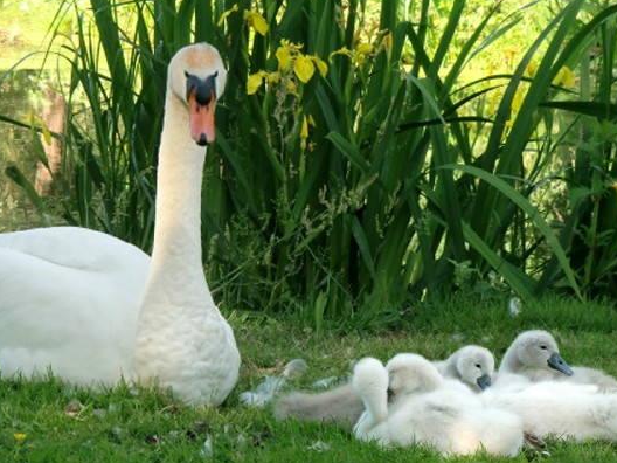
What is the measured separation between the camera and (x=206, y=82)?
12.7 feet

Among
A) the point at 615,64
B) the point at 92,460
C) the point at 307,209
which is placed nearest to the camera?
the point at 92,460

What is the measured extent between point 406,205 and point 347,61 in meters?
0.69

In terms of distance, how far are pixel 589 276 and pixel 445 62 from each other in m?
2.95

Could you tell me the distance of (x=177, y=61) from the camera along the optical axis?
4.01m

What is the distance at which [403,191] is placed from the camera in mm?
5266

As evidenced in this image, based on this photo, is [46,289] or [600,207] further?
[600,207]

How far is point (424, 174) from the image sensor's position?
528cm

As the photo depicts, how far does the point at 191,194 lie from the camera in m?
4.13

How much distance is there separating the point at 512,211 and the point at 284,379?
60.8 inches

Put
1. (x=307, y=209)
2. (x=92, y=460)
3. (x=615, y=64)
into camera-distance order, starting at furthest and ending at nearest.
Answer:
(x=615, y=64) → (x=307, y=209) → (x=92, y=460)

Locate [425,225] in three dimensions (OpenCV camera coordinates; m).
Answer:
(0.52, -0.03, 5.31)

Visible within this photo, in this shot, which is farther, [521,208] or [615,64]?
[615,64]

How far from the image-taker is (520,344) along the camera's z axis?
4.50 m

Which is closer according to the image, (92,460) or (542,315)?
(92,460)

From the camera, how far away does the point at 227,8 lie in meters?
5.39

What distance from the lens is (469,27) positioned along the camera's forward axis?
9729 mm

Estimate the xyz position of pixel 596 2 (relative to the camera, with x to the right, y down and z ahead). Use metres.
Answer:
(1.50, -1.19, 6.23)

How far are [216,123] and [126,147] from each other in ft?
1.69

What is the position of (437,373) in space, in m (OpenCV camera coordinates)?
(0.43, 0.48, 4.03)

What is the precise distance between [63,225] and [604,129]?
257 cm

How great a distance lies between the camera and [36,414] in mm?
3897

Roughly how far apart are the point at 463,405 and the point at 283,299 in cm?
157
